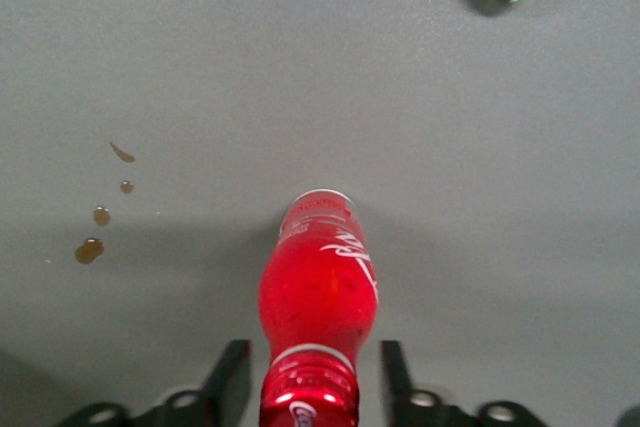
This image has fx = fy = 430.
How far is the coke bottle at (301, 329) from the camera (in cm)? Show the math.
Physical size ~ 3.9 cm
Edge pixels: (263, 329), (369, 329)
Size in pixels = 369 - 263 = 106 px
Distance from the camera = focal length * physical size / size in pixels = 430 * 3.9 / 106 = 15.8 cm
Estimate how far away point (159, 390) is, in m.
0.32
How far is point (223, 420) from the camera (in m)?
0.12
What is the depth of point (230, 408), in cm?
12.4
